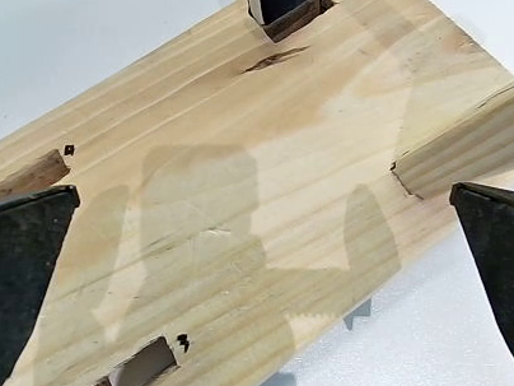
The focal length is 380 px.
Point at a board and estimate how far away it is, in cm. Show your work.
Position in the image: (244, 214)
Opposite edges: (128, 67), (297, 350)
Apparent size = sqrt((297 - 128)^2 + (350 - 67)^2) = 330 px
True size ≈ 13.8 cm
Distance = focal length * true size / apparent size = 380 * 13.8 / 330 = 15.9 cm
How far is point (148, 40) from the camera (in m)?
0.21
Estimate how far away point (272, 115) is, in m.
0.16
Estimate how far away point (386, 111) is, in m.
0.16
